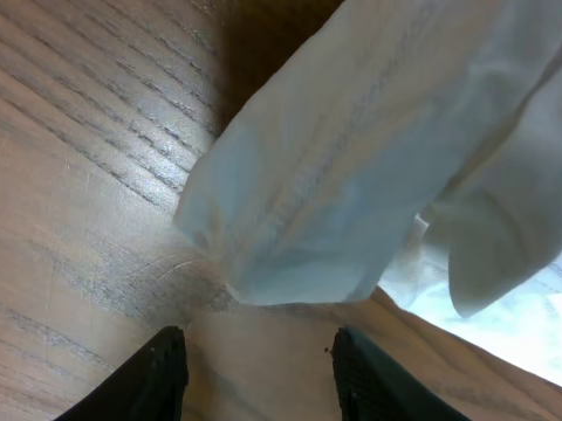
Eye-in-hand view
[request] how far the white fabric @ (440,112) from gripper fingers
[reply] 67mm
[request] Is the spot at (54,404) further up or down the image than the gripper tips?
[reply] down
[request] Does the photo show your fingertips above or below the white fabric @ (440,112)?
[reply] below
